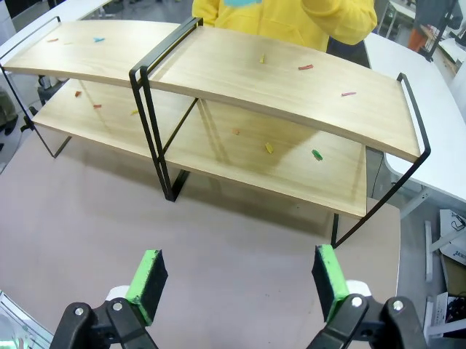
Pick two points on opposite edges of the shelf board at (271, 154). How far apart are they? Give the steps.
Actual size ≈ 37.4 cm
Edge pixels: (180, 129), (366, 182)
Size in the image = √((366 - 180)² + (182 - 129)²) = 193 px
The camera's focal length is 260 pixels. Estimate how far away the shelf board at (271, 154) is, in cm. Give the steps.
Depth = focal length × actual size / size in the image = 260 × 37.4 / 193 = 50.4 cm
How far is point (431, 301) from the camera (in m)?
1.29
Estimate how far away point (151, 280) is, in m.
0.11
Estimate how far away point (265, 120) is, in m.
0.53
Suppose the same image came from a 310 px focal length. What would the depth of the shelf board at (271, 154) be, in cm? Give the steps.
Depth = focal length × actual size / size in the image = 310 × 37.4 / 193 = 60.1 cm
